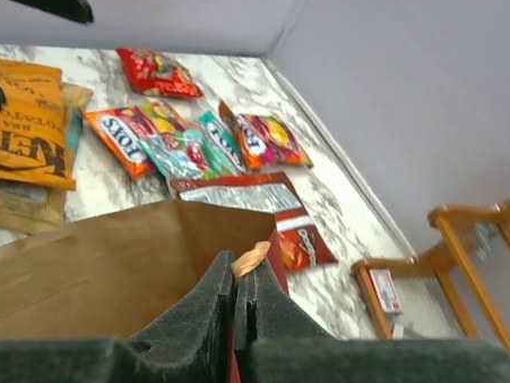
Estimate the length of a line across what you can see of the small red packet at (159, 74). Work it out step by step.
Real span ~ 7.0 cm
Endpoints: (158, 95), (161, 53)
Span in pixels = sqrt((161 - 158)**2 + (95 - 53)**2) = 42 px
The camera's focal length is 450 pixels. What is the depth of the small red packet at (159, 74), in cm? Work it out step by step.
Distance = focal length * real span / span in pixels = 450 * 7.0 / 42 = 75.0 cm
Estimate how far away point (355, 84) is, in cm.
84.6
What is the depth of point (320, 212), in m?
0.743
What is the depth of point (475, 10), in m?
0.647
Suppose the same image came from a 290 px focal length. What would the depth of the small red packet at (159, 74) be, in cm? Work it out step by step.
Distance = focal length * real span / span in pixels = 290 * 7.0 / 42 = 48.3 cm
